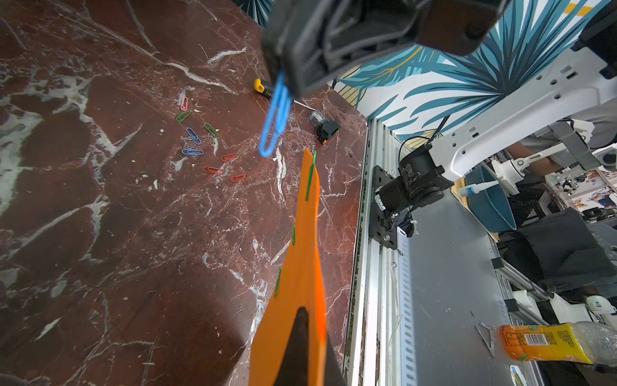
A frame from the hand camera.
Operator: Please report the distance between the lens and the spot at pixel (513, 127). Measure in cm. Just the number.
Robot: 30.1
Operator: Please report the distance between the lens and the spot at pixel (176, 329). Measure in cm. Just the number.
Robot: 21.3
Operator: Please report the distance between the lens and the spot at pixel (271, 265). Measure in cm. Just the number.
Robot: 29.4
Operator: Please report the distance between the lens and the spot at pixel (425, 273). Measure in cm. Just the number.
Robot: 46.7
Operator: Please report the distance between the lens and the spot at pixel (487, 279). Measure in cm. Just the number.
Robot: 60.8
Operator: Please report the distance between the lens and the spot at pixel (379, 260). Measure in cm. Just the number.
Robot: 41.2
